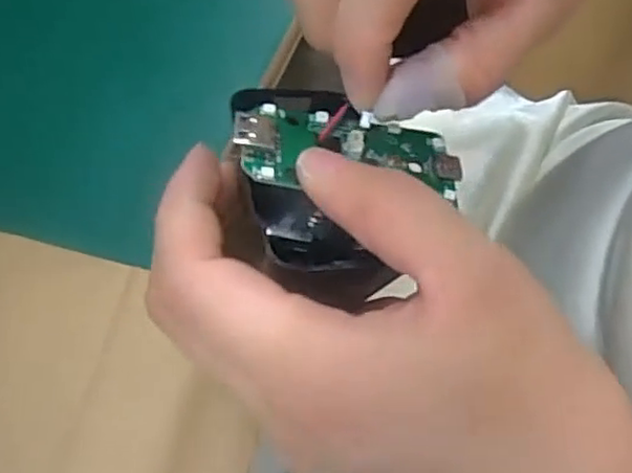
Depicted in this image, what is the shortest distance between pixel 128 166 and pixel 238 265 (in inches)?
5.30

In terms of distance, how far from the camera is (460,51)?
7.26 inches

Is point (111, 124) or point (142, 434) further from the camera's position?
point (111, 124)

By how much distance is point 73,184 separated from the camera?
0.268 meters

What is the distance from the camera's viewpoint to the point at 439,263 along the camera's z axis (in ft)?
0.511

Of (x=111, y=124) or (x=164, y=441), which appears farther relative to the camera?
(x=111, y=124)

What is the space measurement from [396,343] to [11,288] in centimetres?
16.4

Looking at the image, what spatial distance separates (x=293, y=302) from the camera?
0.149 meters

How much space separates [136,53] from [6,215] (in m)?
0.090

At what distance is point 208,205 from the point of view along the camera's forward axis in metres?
0.166

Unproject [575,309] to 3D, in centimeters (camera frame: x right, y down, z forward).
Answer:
(11.3, 3.1, 30.5)

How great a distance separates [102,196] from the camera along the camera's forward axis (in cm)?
26.5

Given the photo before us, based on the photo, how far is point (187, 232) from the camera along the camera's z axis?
0.520 ft

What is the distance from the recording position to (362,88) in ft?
0.595

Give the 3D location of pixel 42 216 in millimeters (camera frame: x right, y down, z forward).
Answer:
(-105, -8, 262)

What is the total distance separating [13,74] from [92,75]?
0.114 feet

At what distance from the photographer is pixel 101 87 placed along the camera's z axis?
290 millimetres

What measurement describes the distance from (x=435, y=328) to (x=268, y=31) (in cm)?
18.7

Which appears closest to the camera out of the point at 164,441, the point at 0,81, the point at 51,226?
the point at 164,441

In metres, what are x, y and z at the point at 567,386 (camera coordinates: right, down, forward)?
(0.051, 0.030, 0.144)

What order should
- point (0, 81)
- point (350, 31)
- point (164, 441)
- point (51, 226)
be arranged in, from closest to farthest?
point (350, 31)
point (164, 441)
point (51, 226)
point (0, 81)

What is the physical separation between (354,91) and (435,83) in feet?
0.072

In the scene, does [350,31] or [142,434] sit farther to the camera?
[142,434]
